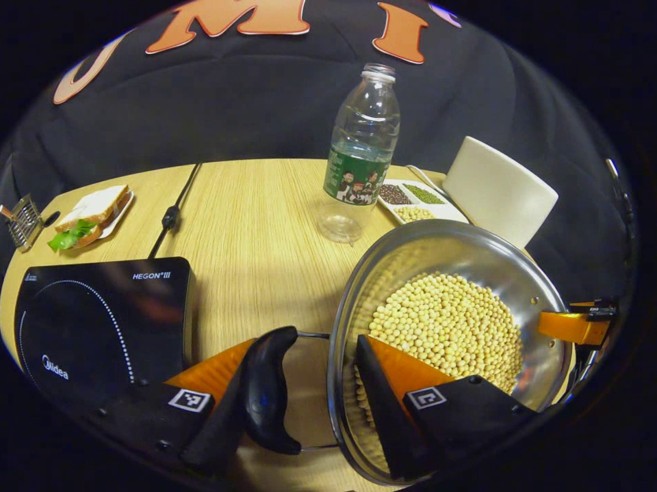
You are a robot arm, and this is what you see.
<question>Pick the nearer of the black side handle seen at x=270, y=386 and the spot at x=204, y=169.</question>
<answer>The black side handle seen at x=270, y=386, by the look of it.</answer>
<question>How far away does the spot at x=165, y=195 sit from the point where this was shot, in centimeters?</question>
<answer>Close to 26.6 centimeters.</answer>
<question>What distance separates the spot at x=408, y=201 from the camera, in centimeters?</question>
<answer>Depth: 33.6 centimeters.</answer>
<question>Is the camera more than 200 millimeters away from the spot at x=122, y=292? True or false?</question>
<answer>false</answer>
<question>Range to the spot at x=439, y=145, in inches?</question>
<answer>Roughly 16.3 inches.</answer>
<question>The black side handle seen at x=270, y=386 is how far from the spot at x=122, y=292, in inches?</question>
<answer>That's roughly 5.2 inches.</answer>
